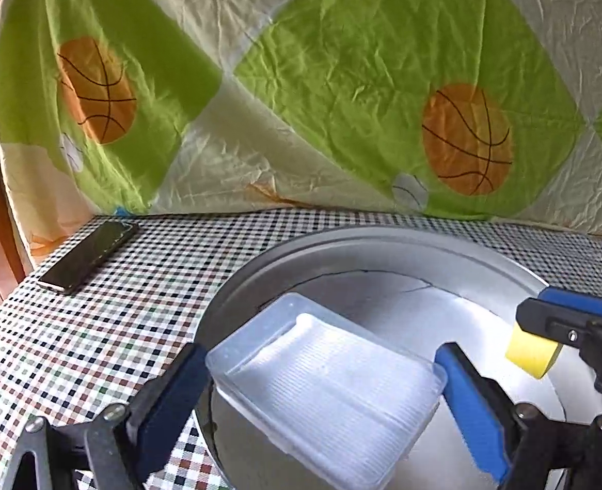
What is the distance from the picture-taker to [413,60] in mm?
321

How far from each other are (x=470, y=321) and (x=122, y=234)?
432 mm

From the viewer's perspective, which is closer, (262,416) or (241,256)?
(262,416)

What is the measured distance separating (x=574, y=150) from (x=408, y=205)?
31.6cm

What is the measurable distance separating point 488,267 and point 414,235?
75mm

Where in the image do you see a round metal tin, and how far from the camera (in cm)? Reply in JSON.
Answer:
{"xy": [381, 243], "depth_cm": 28.2}

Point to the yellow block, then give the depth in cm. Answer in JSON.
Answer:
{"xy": [533, 351], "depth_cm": 13.6}

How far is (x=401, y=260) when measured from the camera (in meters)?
0.289

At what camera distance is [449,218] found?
1.498ft

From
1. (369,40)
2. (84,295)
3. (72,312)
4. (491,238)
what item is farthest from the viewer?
(491,238)

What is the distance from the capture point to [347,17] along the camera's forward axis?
298 millimetres

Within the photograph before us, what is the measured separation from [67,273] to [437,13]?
1.812ft

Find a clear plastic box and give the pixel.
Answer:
(329, 393)

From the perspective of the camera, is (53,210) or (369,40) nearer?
(369,40)

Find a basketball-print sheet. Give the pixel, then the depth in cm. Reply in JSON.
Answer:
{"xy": [329, 62], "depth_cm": 32.9}

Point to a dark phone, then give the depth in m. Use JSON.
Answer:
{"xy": [89, 256], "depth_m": 0.343}

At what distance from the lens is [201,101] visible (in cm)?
36.9

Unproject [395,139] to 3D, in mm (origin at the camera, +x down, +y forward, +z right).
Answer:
(-138, 381, 121)

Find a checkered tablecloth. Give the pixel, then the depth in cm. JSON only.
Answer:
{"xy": [71, 331], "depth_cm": 23.9}

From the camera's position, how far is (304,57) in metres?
0.328

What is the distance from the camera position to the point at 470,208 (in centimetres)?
43.8

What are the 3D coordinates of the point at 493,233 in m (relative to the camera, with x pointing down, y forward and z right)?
(-0.021, 0.428, 0.299)

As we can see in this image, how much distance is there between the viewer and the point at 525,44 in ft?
0.938
